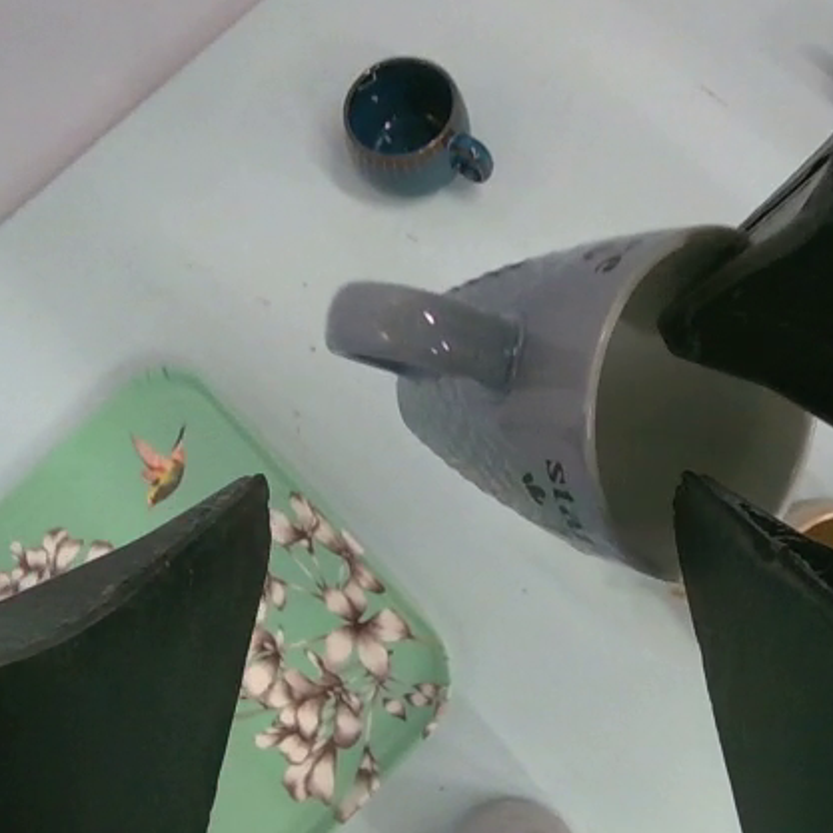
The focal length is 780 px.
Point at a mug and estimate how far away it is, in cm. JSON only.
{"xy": [540, 380], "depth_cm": 14.3}
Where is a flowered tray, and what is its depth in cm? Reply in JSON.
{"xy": [344, 684], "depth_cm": 48.8}
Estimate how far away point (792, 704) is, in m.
0.095
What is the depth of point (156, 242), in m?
0.570
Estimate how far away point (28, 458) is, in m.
0.543
